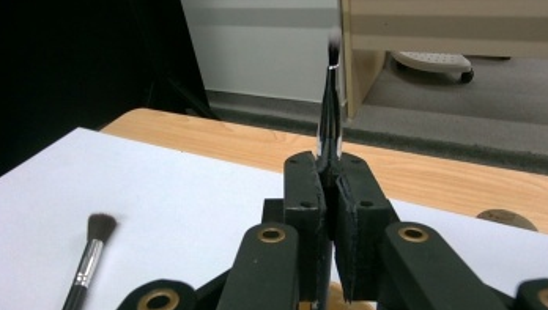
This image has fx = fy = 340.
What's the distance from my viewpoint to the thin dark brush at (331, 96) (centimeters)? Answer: About 9.1 centimeters
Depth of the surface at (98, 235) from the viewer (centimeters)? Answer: About 31.5 centimeters
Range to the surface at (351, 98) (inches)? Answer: About 58.2 inches
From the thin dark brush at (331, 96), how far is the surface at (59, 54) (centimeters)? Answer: About 138.2 centimeters
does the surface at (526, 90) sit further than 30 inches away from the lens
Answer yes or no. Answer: Yes
